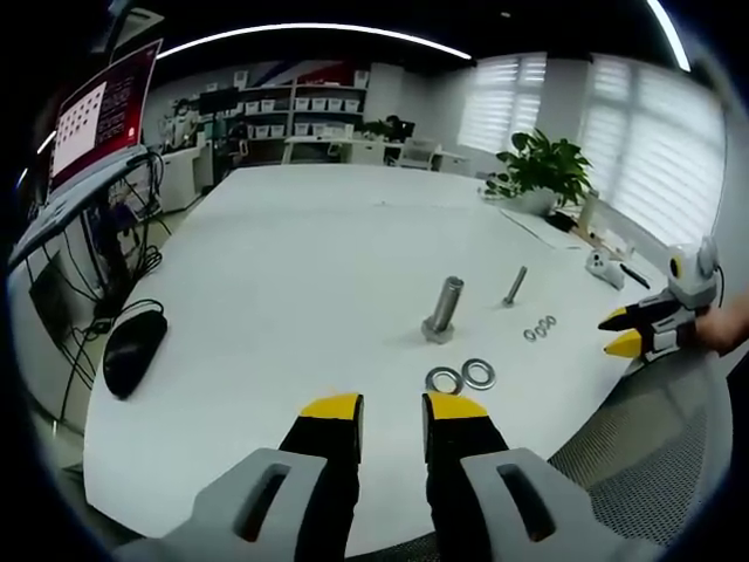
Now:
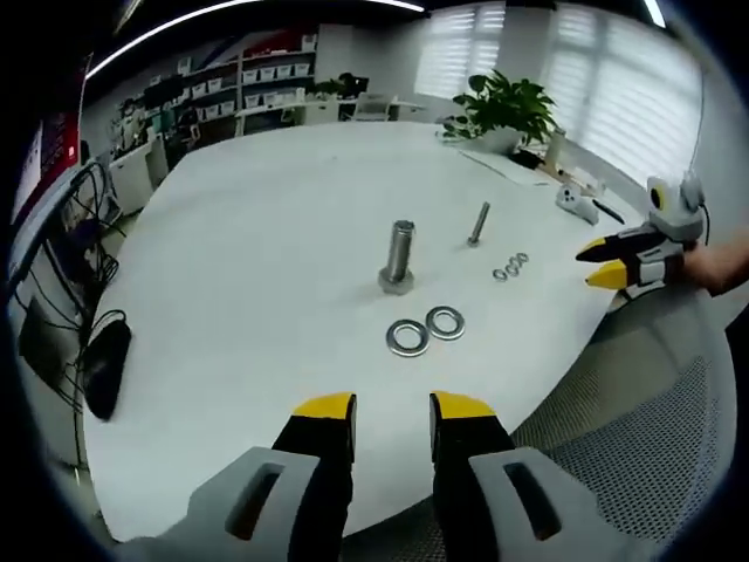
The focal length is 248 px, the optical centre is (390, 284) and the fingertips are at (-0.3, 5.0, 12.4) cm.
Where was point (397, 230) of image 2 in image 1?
[448, 285]
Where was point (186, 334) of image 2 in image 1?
[225, 340]
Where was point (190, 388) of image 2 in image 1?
[220, 390]
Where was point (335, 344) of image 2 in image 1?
[377, 380]
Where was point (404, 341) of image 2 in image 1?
[441, 386]
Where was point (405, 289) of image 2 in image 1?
[445, 339]
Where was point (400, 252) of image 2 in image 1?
[447, 305]
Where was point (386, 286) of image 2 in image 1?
[429, 334]
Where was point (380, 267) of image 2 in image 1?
[425, 317]
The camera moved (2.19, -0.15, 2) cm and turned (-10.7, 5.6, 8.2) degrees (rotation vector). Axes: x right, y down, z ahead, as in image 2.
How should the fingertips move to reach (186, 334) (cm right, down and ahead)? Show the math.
In image 1: (225, 340)
Lens distortion: too large to triangulate
Depth ≈ 17.2 cm
Right of the camera ≈ -19.2 cm
Down from the camera ≈ 4.7 cm
From the fingertips = (right, down, depth) - fingertips = (-19.2, 4.7, 17.2) - (-0.3, 5.0, 12.4) = (-18.9, -0.3, 4.8) cm
Is that point where the fingertips would close? no
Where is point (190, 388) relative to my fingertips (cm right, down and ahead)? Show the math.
In image 1: (220, 390)
Lens distortion: too large to triangulate
Depth ≈ 14.0 cm
Right of the camera ≈ -16.4 cm
Down from the camera ≈ 8.5 cm
From the fingertips = (right, down, depth) - fingertips = (-16.4, 8.5, 14.0) - (-0.3, 5.0, 12.4) = (-16.1, 3.5, 1.6) cm
Is that point where the fingertips would close? no
